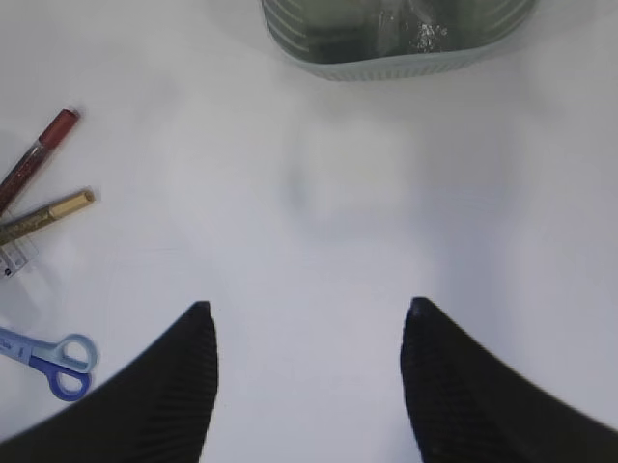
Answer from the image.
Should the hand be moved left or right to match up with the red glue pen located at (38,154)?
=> To grasp the red glue pen located at (38,154), the jaws have to slide left.
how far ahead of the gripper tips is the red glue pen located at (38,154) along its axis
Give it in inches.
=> The approach-axis offset between the TCP and the red glue pen located at (38,154) is 10.6 inches.
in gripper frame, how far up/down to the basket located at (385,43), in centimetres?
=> The up/down move of the end effector in its own frame that lines it up with the basket located at (385,43) is 4.3 centimetres up.
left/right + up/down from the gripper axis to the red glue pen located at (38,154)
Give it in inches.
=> To center the red glue pen located at (38,154) on the tool axis, the gripper moves 8.2 inches to the left and 1.6 inches down.
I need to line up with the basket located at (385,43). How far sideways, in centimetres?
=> Relative to the jaws, the side-to-side position of the basket located at (385,43) is 6.2 centimetres to the right.
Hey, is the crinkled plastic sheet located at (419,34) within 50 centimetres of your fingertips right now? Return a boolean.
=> True
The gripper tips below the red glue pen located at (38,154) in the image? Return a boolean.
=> True.
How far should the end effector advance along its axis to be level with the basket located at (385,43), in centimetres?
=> The basket located at (385,43) lies ahead of the gripper tips, along the gripper axis, by 25.8 centimetres.
